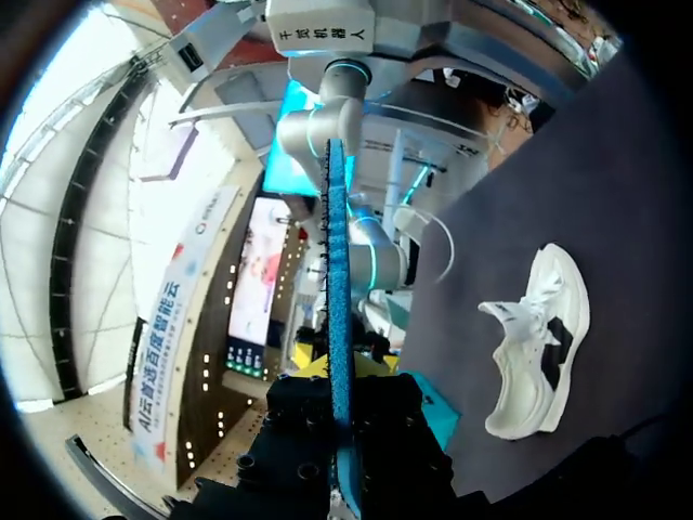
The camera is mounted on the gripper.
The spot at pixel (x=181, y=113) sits 1.71 metres from the camera.
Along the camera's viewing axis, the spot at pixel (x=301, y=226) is 6.91 metres out.
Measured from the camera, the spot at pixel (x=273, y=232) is 6.68 metres away.
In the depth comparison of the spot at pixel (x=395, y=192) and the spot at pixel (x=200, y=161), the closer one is the spot at pixel (x=395, y=192).
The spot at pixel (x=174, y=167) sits 1.57 metres from the camera.
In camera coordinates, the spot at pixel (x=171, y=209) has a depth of 4.62 metres.
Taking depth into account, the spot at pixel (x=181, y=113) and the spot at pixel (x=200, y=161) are 3.46 metres apart.
